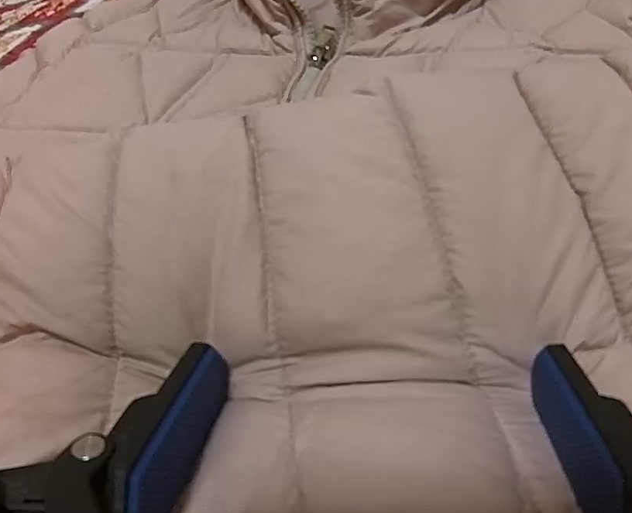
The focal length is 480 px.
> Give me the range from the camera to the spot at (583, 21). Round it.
20 cm
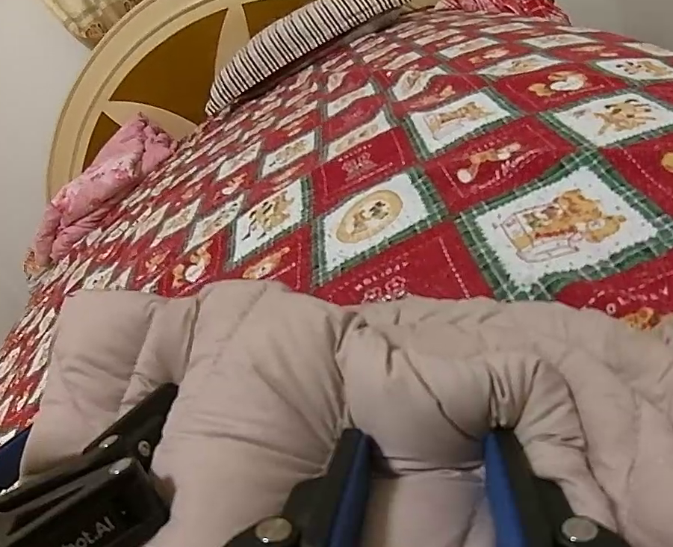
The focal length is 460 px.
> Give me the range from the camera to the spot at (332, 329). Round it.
14 cm
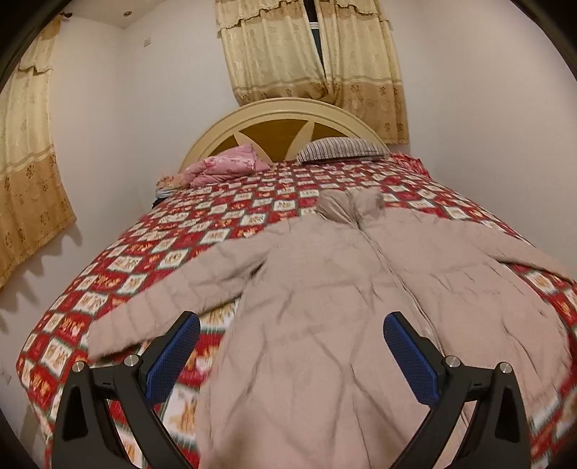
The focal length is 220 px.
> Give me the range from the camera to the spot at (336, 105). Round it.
155 cm
